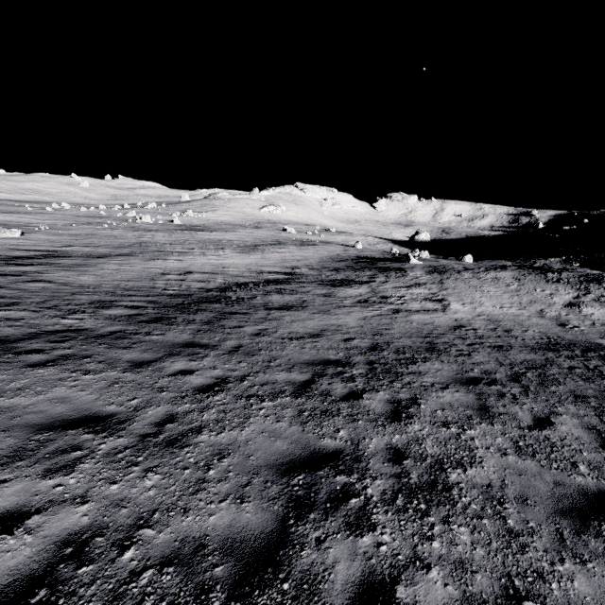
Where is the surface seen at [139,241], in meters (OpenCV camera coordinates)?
(-18.65, -6.97, 34.59)

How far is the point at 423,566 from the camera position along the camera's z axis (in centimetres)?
334

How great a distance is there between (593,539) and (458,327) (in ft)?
37.0

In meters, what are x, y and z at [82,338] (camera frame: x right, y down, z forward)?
(-6.56, 1.09, 9.02)

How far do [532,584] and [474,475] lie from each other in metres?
1.62

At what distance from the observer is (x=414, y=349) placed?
10.7 meters

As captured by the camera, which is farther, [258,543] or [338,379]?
[338,379]

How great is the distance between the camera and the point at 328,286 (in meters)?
21.4

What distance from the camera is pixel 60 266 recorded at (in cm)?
1966

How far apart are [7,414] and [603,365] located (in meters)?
16.7

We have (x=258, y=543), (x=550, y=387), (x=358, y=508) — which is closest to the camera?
(x=258, y=543)

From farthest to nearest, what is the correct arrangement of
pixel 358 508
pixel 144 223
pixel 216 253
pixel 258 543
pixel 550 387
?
1. pixel 144 223
2. pixel 216 253
3. pixel 550 387
4. pixel 358 508
5. pixel 258 543

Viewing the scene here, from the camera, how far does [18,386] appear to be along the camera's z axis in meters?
6.14

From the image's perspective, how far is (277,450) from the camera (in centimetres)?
500

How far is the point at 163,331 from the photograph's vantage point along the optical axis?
10305 mm

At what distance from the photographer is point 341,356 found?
371 inches

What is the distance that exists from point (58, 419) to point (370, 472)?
5356mm

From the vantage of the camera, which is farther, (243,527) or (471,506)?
(471,506)

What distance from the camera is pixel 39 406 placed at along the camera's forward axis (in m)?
5.57

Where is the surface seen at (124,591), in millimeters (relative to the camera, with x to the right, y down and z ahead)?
(-1690, 2739, 2869)

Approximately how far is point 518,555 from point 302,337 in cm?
802

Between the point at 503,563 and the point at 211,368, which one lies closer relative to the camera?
the point at 503,563

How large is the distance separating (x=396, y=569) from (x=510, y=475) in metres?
2.85
